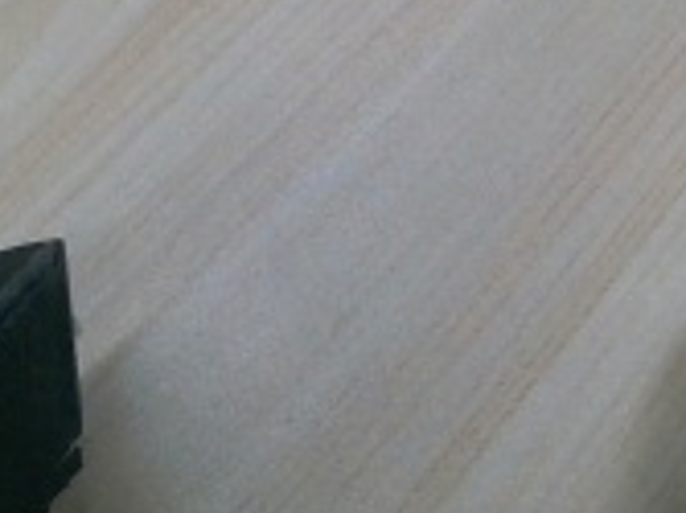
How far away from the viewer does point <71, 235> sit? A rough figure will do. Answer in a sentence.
Seen from the camera, point <71, 235> lies at a depth of 114 mm.

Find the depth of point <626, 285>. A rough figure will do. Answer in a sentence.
The distance from the camera to point <626, 285> comes out to 110 mm.

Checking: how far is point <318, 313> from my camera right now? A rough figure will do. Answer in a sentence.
In this image, the depth of point <318, 313> is roughly 109 mm.

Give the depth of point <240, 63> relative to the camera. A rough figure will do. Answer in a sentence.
Relative to the camera, point <240, 63> sits at a depth of 126 mm.

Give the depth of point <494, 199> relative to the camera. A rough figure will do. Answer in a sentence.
Point <494, 199> sits 116 mm from the camera.

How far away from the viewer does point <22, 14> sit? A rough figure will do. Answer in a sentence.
The z-distance from the camera to point <22, 14> is 130 mm.

